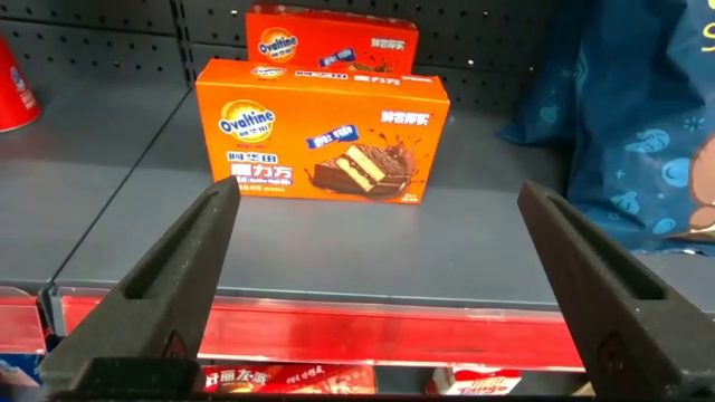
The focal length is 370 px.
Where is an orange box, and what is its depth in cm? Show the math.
Pixel: (318, 134)
Edge pixels: (203, 124), (437, 144)
Apparent span = sqrt((437 - 203)**2 + (144 - 124)**2) = 235 px
Real span ~ 17.2 cm
Depth = focal length * real span / apparent span = 370 * 17.2 / 235 = 27.1 cm
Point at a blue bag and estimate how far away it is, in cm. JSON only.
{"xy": [641, 185], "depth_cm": 27.0}
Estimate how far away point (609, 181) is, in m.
0.284
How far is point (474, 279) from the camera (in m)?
0.270
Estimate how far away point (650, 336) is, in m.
0.070
